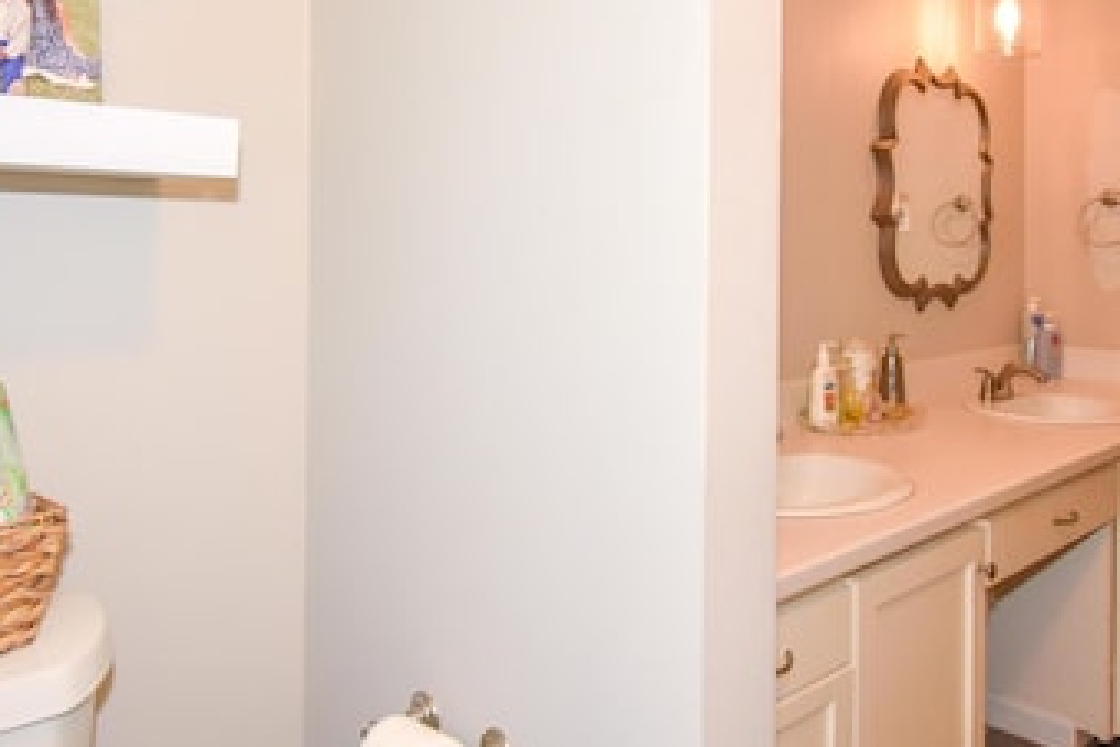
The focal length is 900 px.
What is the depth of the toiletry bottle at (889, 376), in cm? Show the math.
Opposite edges: (888, 335), (894, 419)
True size ≈ 21.9 cm
Size in the image = √((894 − 888)² + (419 − 335)²) = 84 px
Distance from the camera = focal length × true size / size in the image = 900 × 21.9 / 84 = 234.6 cm
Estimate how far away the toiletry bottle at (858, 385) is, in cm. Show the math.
Opposite edges: (856, 340), (856, 429)
True size ≈ 21.9 cm
Size in the image = 429 − 340 = 89 px
Distance from the camera = focal length × true size / size in the image = 900 × 21.9 / 89 = 221.5 cm
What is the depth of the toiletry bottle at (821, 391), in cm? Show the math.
Opposite edges: (823, 342), (823, 431)
True size ≈ 21.0 cm
Size in the image = 431 − 342 = 89 px
Distance from the camera = focal length × true size / size in the image = 900 × 21.0 / 89 = 212.4 cm
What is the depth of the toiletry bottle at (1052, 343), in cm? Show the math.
Opposite edges: (1049, 315), (1049, 381)
True size ≈ 21.7 cm
Size in the image = 381 − 315 = 66 px
Distance from the camera = focal length × true size / size in the image = 900 × 21.7 / 66 = 295.9 cm
